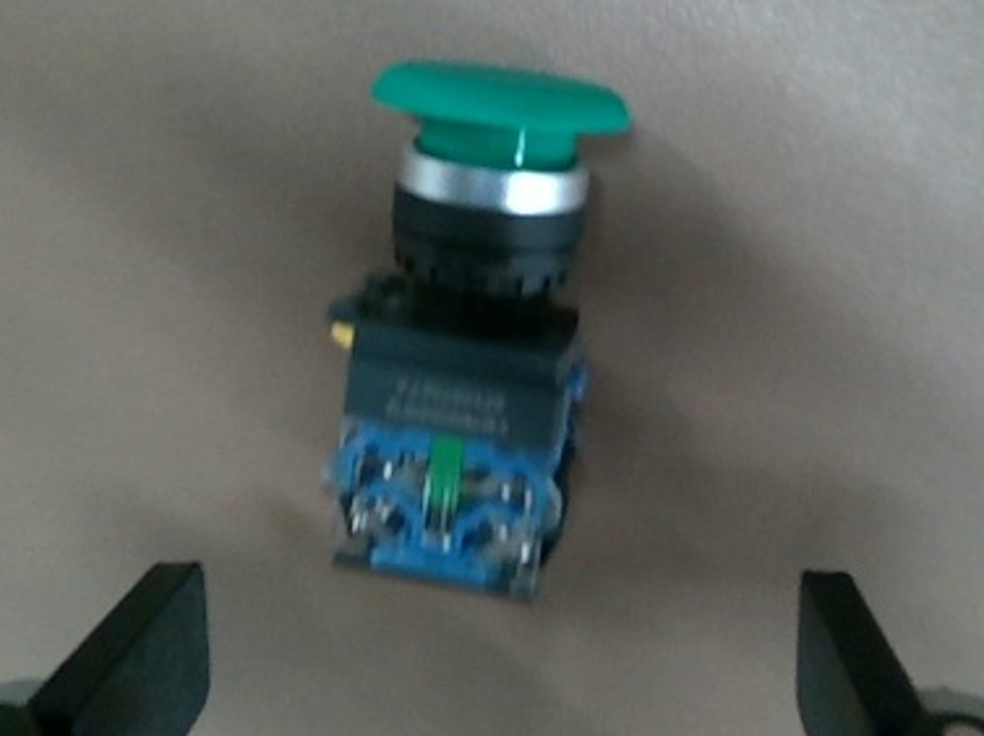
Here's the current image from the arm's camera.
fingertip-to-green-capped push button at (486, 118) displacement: 2 millimetres left, then 77 millimetres up, then 15 millimetres back
